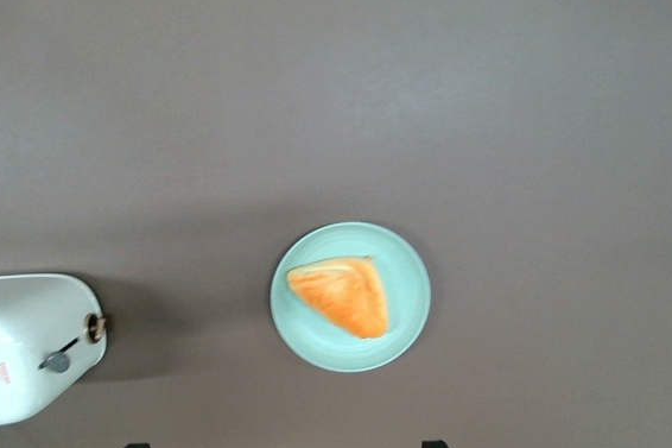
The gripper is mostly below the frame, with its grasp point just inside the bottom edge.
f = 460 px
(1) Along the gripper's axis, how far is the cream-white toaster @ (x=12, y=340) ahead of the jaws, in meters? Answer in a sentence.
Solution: The along-axis distance from the fingertips to the cream-white toaster @ (x=12, y=340) works out to 0.298 m.
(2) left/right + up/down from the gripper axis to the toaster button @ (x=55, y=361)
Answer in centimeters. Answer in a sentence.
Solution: Aligning the claw with the toaster button @ (x=55, y=361) in the gripper's own frame takes 27.1 cm left and 7.3 cm down.
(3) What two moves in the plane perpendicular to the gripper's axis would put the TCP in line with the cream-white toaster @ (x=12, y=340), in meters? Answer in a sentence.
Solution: In the gripper frame, pointing the fingers straight at the cream-white toaster @ (x=12, y=340) calls for a shift of 0.302 m left and 0.045 m down.
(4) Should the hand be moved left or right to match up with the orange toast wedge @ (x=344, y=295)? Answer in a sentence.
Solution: Relative to my fingers, the orange toast wedge @ (x=344, y=295) is on my right.
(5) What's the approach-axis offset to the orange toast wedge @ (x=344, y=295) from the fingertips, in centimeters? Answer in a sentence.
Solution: Counting only the direction the gripper points, the orange toast wedge @ (x=344, y=295) is ahead of the jaw tips by 40.3 cm.
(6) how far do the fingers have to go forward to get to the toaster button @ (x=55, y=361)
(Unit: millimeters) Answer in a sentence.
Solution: The remaining forward travel before the fingers are even with the toaster button @ (x=55, y=361) is 316 mm.
